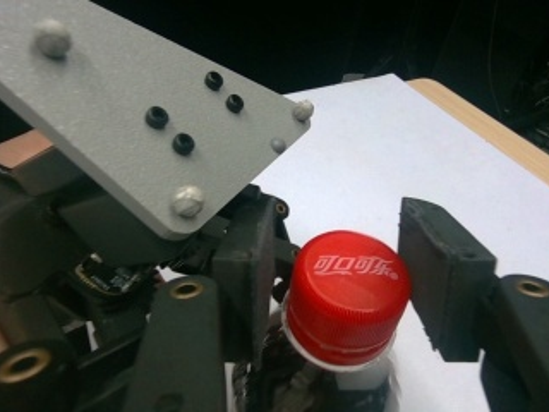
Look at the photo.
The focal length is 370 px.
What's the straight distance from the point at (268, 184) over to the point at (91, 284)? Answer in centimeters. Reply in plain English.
Around 31.2cm.

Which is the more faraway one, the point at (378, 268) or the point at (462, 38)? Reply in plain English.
I'd go with the point at (462, 38).

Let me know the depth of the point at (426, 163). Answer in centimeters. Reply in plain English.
43.6cm.

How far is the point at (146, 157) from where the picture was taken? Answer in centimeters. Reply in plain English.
The depth is 6.2cm.

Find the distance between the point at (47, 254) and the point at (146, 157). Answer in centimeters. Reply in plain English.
4.2cm or so.

